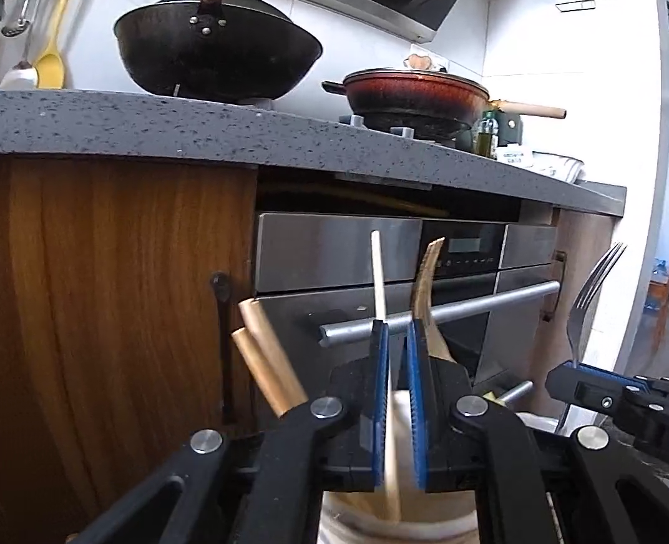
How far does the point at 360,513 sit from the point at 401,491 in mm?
15

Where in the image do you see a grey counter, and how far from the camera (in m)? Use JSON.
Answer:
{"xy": [87, 124], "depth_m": 0.207}

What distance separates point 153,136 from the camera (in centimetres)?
23.6

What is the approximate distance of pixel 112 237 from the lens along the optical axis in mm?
263

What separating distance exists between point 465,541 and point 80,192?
1.011ft

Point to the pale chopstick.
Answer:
[377,280]

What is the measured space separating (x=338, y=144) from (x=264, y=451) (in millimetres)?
289

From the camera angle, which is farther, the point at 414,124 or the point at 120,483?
the point at 414,124

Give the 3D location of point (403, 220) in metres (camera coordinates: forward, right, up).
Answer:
(0.424, 0.077, 0.057)

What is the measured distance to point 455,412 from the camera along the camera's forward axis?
0.075 meters

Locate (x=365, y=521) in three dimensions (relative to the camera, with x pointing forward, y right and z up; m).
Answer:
(0.099, 0.006, -0.076)

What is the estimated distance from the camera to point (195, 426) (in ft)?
1.125

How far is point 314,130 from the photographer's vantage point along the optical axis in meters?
0.303

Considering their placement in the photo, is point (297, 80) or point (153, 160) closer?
point (153, 160)

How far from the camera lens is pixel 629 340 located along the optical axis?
0.962 meters

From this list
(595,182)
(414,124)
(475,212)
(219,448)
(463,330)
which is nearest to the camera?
(219,448)

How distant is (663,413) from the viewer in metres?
0.099

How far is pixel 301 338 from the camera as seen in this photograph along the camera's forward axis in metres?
0.388

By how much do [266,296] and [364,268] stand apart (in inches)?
4.46
